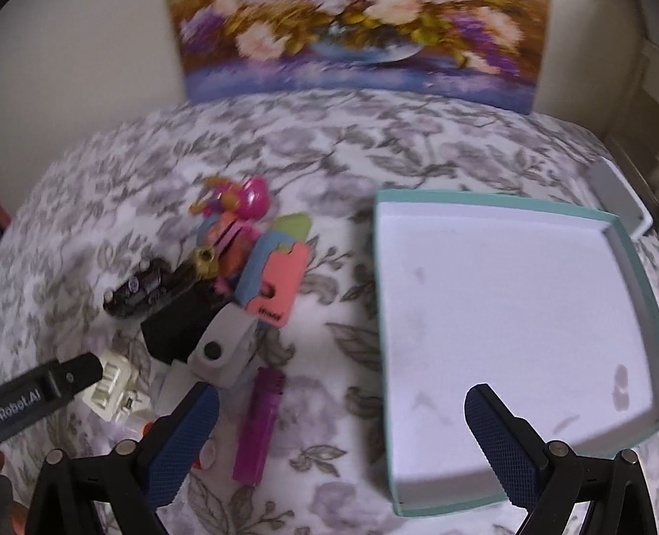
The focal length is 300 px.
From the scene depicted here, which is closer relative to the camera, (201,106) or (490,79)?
(490,79)

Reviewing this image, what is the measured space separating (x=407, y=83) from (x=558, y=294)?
369mm

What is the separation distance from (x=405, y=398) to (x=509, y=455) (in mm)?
115

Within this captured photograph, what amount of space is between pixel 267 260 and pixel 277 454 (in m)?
0.133

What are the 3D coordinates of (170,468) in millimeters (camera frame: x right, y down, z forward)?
(-47, 56, 61)

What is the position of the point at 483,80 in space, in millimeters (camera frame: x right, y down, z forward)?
(233, -301, 351)

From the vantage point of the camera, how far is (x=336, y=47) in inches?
14.16

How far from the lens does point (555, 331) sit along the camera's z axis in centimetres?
18.4

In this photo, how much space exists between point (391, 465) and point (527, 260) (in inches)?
8.02

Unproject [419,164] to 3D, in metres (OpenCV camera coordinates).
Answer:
(0.095, -0.113, 0.295)

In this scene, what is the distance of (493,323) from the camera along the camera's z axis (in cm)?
19.4

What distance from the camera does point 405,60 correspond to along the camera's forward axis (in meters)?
0.358

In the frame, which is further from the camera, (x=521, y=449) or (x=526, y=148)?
(x=526, y=148)

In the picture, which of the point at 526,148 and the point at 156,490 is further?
the point at 526,148

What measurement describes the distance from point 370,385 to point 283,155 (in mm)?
258

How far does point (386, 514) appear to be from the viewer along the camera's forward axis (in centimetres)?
13.4

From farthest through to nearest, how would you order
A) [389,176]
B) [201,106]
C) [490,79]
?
1. [201,106]
2. [490,79]
3. [389,176]

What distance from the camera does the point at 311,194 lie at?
27.8cm

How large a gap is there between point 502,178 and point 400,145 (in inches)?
4.83

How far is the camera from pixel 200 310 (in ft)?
0.584

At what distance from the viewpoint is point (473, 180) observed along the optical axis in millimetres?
280

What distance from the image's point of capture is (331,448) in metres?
0.162

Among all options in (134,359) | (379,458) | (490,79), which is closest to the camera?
(379,458)
